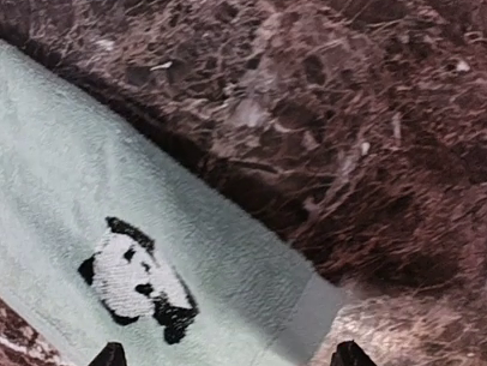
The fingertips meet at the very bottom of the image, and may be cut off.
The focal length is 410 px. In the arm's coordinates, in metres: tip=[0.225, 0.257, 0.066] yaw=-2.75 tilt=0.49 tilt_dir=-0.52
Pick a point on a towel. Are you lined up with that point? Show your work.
Towel: pixel (108, 245)
Where the gripper would land: (273, 293)
Gap right in the image ≈ -0.069 m
Gap up in the image ≈ 0.011 m
Image right, in the arm's axes = (cos(yaw), sin(yaw)) = (cos(-2.75), sin(-2.75)) = (-0.924, -0.382)
Image up, in the arm's axes = (-sin(yaw), cos(yaw)) = (0.382, -0.924)
Move = gap right * image right + gap up * image up = -0.069 * (-0.924, -0.382) + 0.011 * (0.382, -0.924) = (0.068, 0.016) m
Target = tip + move = (0.225, 0.257) + (0.068, 0.016) = (0.293, 0.273) m
Distance to move = sqrt(0.068^2 + 0.016^2) = 0.070 m
Lined up (within 0.02 m)? 0.070 >= 0.02, so no
